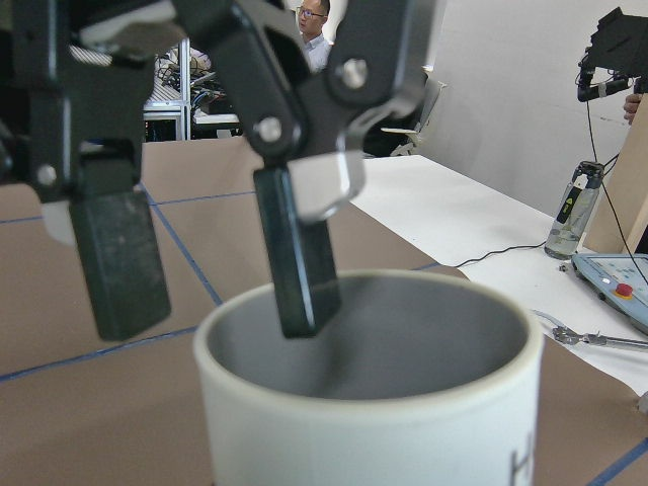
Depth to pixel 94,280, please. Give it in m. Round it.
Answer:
About 0.18 meters.
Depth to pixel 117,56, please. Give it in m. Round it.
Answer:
About 0.18 meters.
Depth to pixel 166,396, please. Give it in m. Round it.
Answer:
About 0.51 meters.
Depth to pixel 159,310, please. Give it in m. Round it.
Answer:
About 0.19 meters.
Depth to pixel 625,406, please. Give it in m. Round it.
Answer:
About 0.57 meters.
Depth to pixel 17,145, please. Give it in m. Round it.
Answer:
About 0.18 meters.
